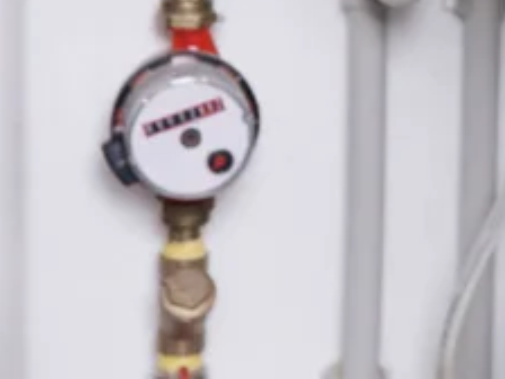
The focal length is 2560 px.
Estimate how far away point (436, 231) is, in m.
1.300
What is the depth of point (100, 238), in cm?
124.3
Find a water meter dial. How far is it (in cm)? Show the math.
Position in the image: (183, 127)
Opposite edges: (116, 174), (246, 84)
Span in pixels = √((246 - 116)² + (174 - 84)²) = 158 px
Actual span ≈ 7.5 cm
Distance = focal length · actual span / span in pixels = 2560 · 7.5 / 158 = 121.5 cm
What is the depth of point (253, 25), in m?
1.244
